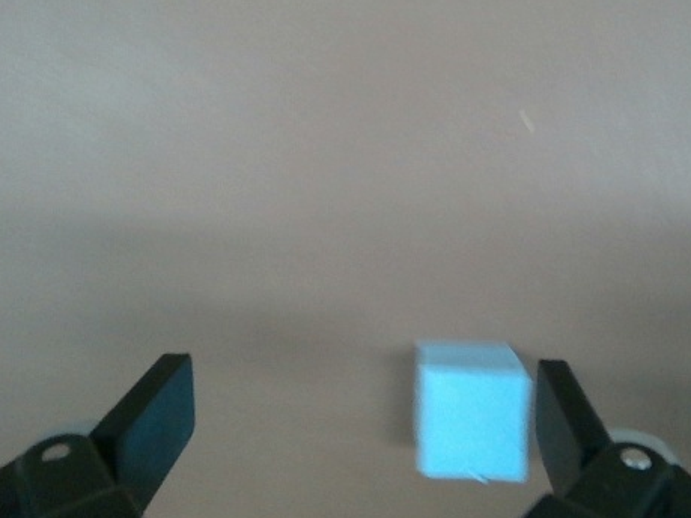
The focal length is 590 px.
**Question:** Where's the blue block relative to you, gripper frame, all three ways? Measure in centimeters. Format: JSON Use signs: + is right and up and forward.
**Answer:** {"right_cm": 5.1, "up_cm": -8.6, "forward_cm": 16.1}

